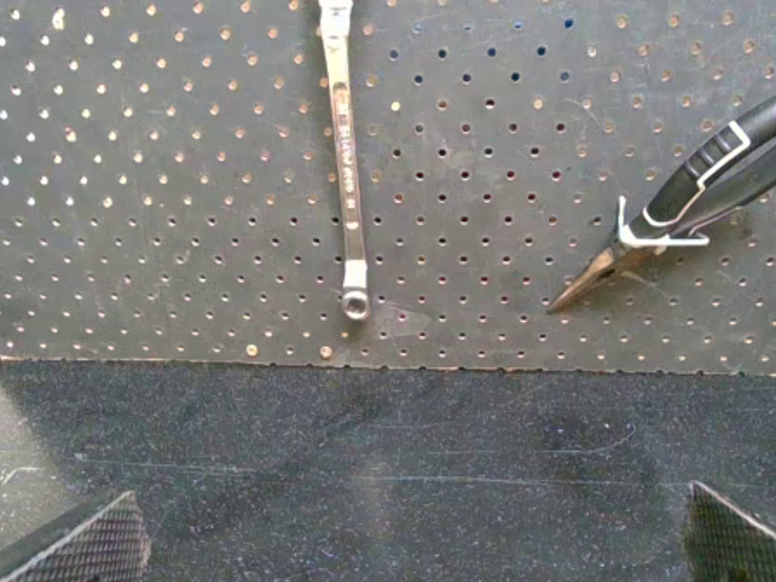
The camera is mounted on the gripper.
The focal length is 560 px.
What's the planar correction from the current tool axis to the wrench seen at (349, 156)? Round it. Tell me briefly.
Just 5 cm to the left and 1 cm up.
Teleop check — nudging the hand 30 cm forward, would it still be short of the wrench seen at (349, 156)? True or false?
False
